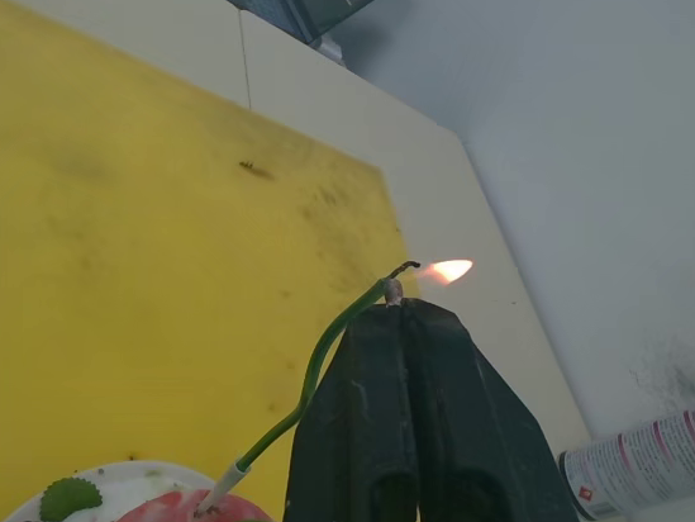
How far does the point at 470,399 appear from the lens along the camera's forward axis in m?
0.067

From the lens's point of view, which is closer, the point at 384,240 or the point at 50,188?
the point at 50,188

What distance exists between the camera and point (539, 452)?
63 mm

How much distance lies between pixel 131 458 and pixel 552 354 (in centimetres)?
54.9

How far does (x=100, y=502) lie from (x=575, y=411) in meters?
0.555

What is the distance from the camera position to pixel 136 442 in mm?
241

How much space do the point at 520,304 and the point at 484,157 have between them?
0.312 m

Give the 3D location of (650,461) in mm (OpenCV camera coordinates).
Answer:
(280, 186, 450)

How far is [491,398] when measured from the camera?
6.7cm

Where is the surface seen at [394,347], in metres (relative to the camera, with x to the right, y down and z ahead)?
(0.007, 0.013, 0.076)

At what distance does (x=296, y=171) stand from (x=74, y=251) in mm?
234

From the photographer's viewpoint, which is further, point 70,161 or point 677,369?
point 677,369

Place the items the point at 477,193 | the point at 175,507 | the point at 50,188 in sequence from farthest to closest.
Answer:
the point at 477,193, the point at 50,188, the point at 175,507

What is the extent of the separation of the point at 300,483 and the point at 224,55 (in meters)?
0.517

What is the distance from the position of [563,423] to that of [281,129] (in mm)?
444

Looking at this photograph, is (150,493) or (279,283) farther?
(279,283)

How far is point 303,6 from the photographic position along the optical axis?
3.501 ft

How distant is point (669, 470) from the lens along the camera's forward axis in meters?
0.437

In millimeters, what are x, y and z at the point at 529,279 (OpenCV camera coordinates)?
(272, 27, 738)

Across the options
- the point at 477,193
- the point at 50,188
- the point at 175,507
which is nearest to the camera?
the point at 175,507

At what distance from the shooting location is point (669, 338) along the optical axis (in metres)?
0.568

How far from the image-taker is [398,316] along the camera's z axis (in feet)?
0.284

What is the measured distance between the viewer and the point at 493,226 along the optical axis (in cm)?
74.7
